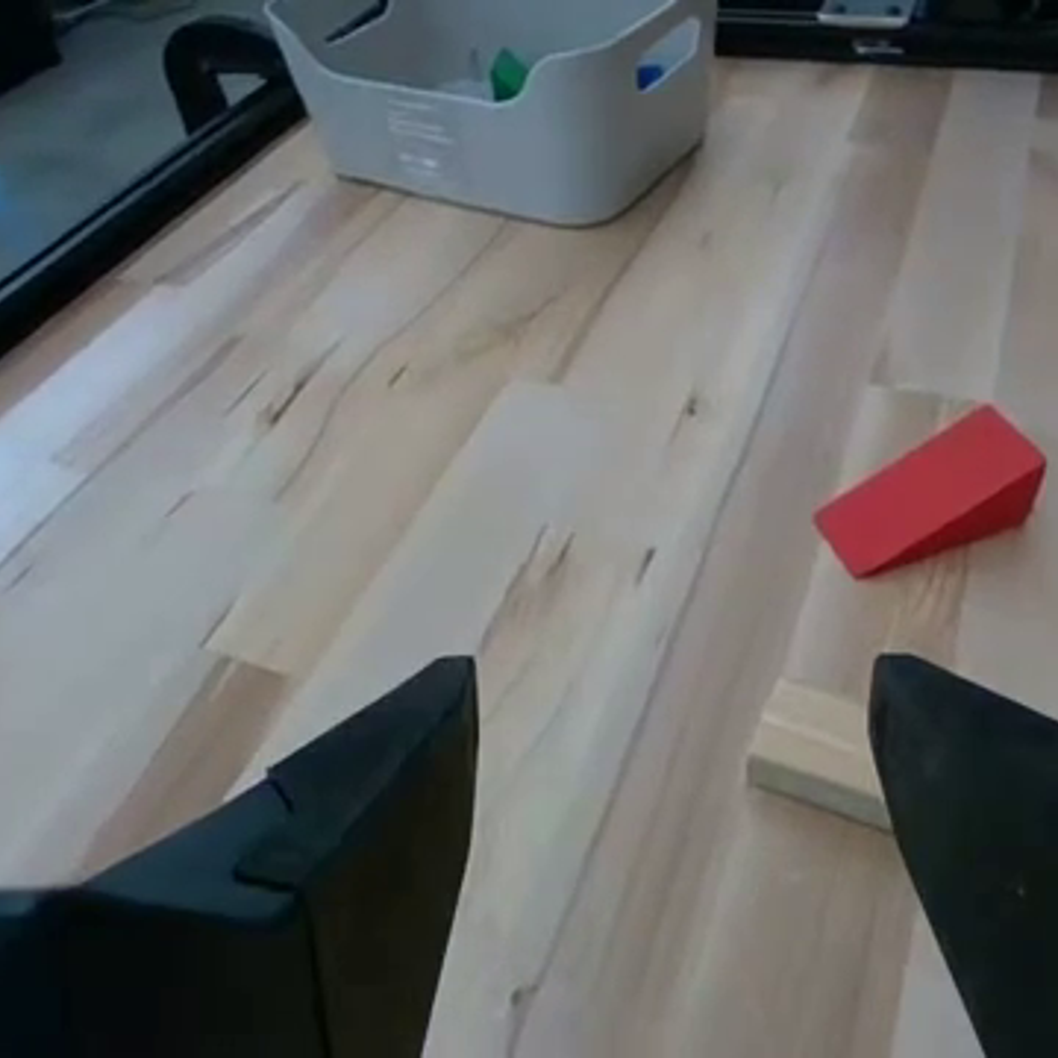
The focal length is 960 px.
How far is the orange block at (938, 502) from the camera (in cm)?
28.5
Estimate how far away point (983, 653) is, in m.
0.264
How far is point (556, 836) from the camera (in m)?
0.238
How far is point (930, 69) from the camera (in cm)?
53.2
